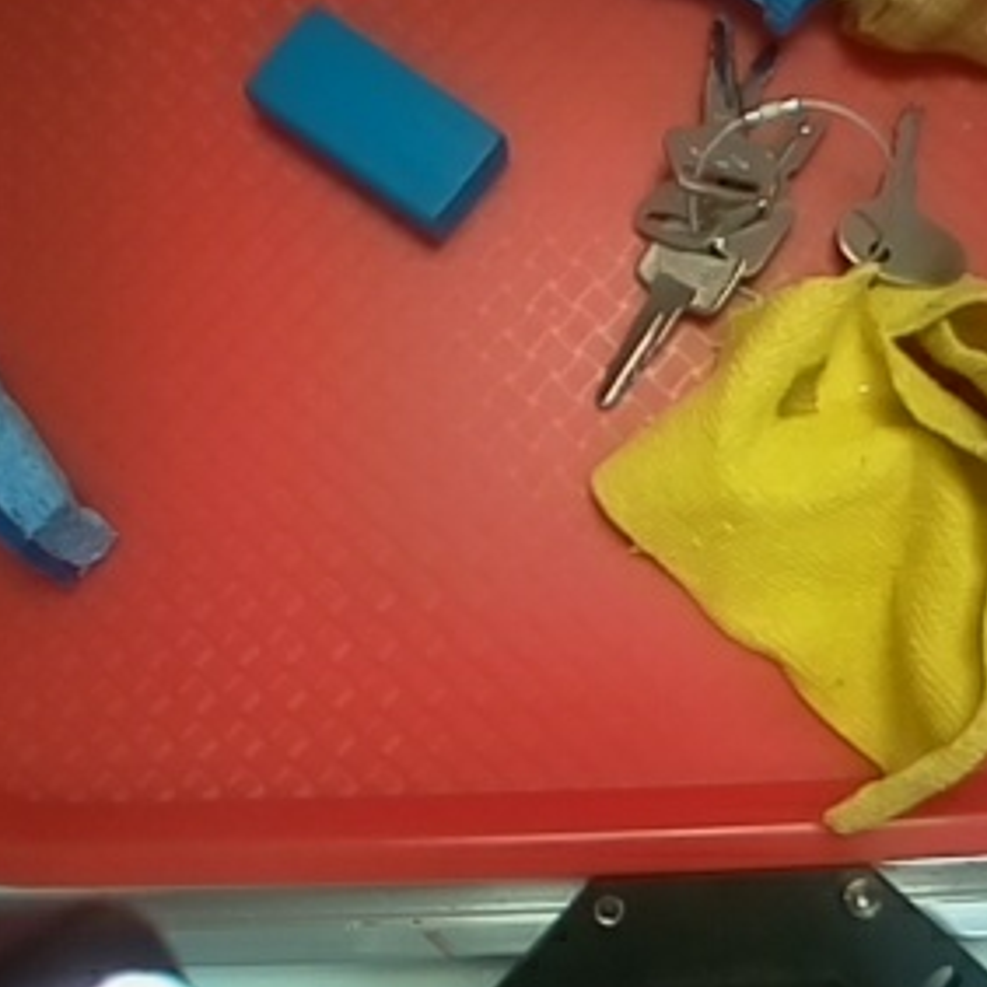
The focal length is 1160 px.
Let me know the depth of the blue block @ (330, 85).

approx. 28.2 centimetres

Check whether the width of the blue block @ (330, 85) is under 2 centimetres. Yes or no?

no

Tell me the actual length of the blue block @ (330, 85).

approx. 6.4 centimetres

